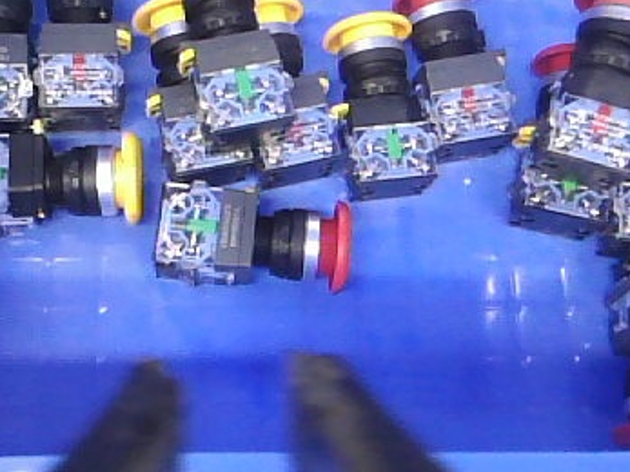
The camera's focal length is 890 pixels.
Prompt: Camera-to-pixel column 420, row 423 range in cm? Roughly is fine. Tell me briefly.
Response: Depth: 36 centimeters.

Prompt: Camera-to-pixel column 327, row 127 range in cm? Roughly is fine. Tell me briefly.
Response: Depth: 37 centimeters.

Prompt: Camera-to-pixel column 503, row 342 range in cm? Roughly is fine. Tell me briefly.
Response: Depth: 38 centimeters.

